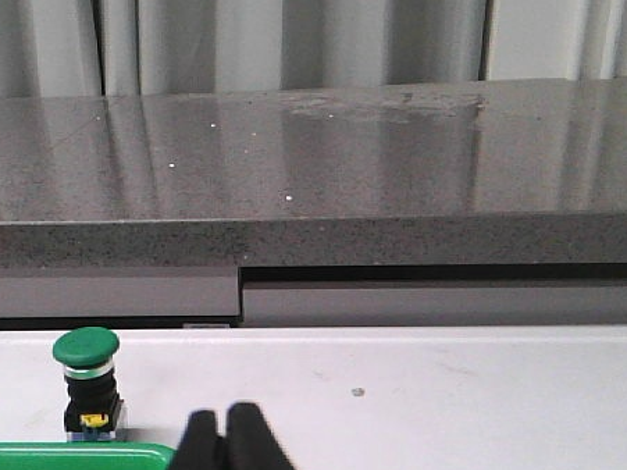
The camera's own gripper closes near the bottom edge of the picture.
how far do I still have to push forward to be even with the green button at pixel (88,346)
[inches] About 10.0 in
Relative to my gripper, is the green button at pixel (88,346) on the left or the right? Left
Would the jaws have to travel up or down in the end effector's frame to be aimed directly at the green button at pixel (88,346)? Down
